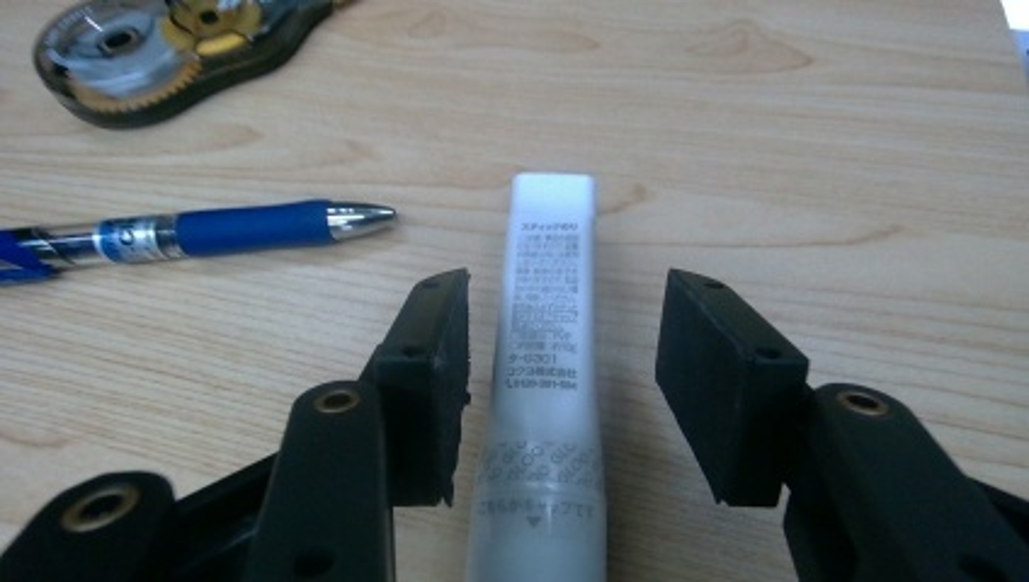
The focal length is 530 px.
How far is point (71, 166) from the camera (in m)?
0.16
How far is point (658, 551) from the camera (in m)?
0.10
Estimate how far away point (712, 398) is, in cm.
7.8
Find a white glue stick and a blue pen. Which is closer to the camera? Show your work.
White glue stick: at (549, 364), depth ≈ 9.8 cm
Blue pen: at (183, 231), depth ≈ 13.2 cm
Depths: 9.8 < 13.2
Closer to the camera: white glue stick
